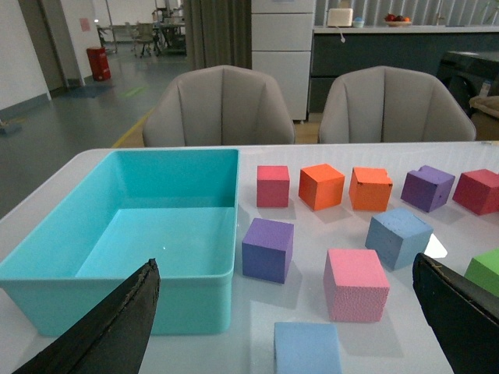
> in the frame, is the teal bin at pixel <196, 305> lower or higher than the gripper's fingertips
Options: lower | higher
lower
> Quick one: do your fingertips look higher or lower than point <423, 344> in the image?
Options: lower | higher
higher
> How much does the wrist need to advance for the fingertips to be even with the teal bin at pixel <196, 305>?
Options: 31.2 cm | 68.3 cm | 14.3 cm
14.3 cm
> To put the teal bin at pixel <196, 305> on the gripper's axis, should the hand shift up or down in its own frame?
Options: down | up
down
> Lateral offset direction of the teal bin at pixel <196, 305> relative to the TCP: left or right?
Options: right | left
left
